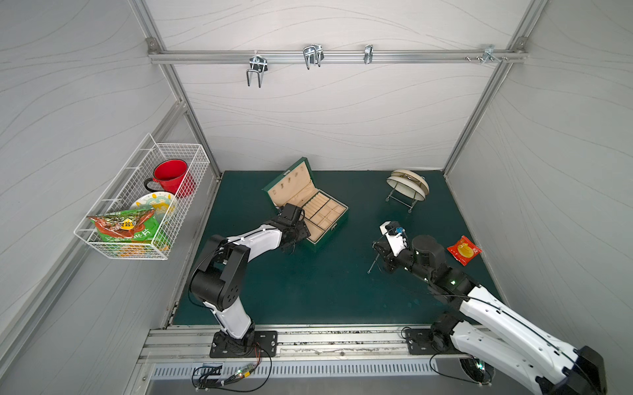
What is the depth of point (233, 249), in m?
0.520
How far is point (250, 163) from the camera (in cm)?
122.6
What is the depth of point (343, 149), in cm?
115.9
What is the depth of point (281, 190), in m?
0.958
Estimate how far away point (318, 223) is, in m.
0.977
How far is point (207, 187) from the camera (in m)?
1.203
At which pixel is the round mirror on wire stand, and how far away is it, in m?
(409, 188), 0.944 m
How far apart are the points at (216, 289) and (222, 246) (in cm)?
9.3
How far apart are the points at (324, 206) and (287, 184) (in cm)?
18.5
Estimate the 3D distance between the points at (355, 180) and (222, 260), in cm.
68.5
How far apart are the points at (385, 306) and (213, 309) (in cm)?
56.3
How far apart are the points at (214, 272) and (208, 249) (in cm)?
4.8
